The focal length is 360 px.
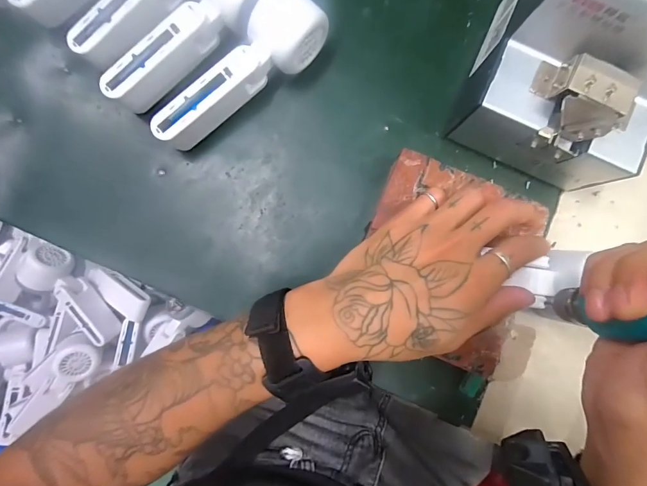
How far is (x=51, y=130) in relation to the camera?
1.066 ft

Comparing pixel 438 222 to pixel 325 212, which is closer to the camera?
pixel 438 222

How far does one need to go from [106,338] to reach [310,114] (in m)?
0.446

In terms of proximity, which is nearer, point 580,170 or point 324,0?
point 580,170

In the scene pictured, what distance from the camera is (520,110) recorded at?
0.805 feet

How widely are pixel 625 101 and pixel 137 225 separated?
1.224ft

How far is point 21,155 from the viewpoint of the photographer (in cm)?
31.9

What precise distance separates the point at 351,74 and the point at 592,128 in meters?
0.198

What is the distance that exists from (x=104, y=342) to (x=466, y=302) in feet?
1.697

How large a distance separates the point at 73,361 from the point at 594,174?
65.1cm

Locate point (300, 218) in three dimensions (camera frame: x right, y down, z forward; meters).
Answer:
(-0.019, -0.022, 0.323)

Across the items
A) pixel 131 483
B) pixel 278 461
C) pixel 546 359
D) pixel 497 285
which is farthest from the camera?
pixel 278 461

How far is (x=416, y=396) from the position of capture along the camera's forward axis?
0.314 meters

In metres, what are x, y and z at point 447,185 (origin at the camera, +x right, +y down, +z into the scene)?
(0.099, -0.047, 0.283)

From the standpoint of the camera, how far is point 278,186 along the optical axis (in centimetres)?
32.4

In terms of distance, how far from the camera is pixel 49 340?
585 millimetres

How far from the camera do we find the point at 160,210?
1.040ft

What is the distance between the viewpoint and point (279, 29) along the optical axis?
0.928ft

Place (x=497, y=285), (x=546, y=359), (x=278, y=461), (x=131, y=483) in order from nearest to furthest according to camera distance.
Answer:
(x=497, y=285), (x=131, y=483), (x=546, y=359), (x=278, y=461)

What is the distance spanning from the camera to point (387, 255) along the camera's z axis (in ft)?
0.792

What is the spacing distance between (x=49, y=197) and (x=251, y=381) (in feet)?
0.768

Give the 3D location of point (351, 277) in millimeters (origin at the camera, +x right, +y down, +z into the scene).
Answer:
(20, 23, 246)

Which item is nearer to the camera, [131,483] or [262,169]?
[131,483]
